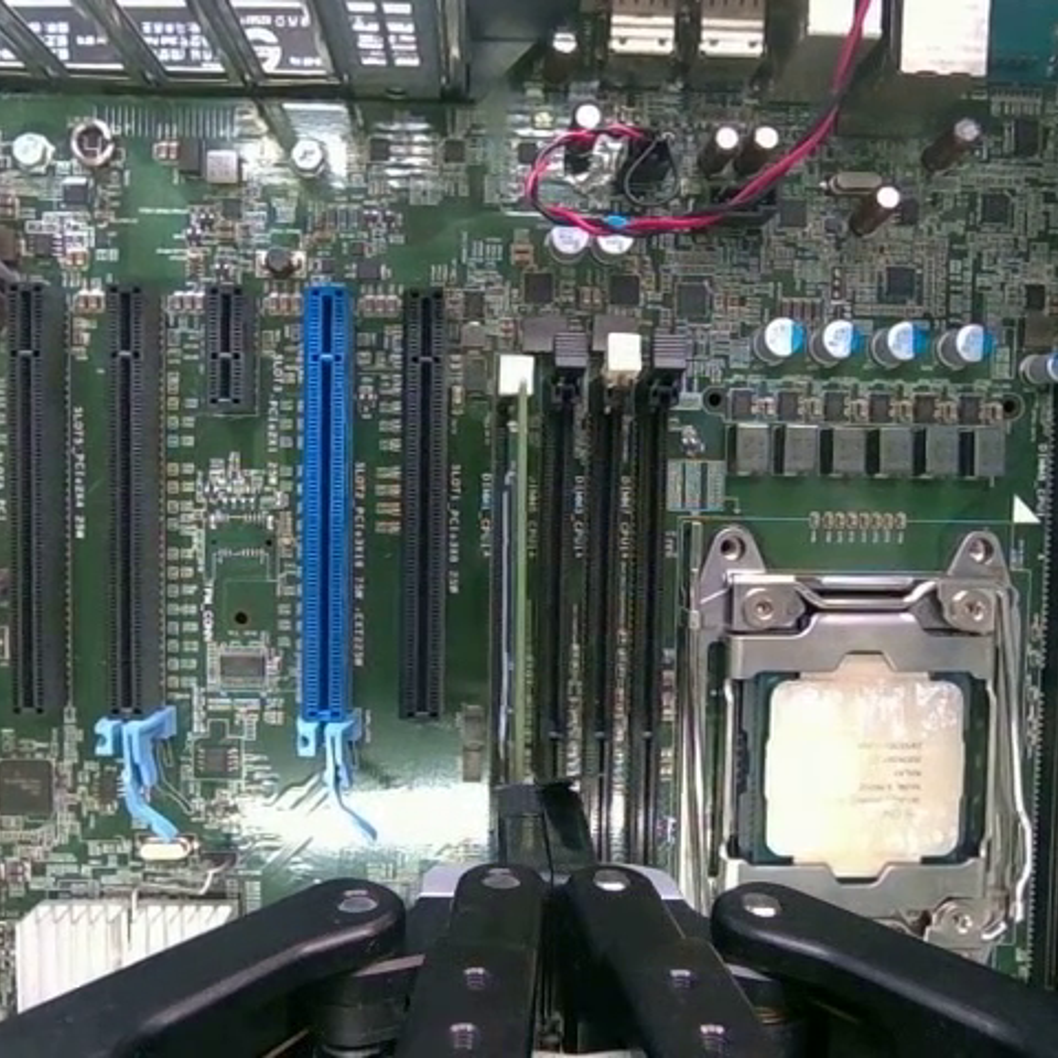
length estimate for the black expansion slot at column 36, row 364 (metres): 0.089
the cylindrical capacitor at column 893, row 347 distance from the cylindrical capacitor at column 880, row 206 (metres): 0.029
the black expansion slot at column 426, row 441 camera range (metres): 0.185
